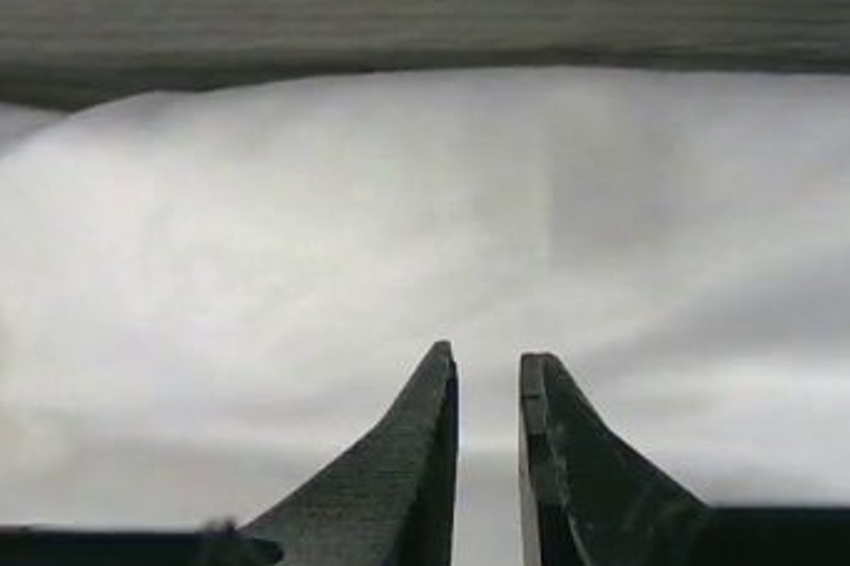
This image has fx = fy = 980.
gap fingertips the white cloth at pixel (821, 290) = 0.052 meters
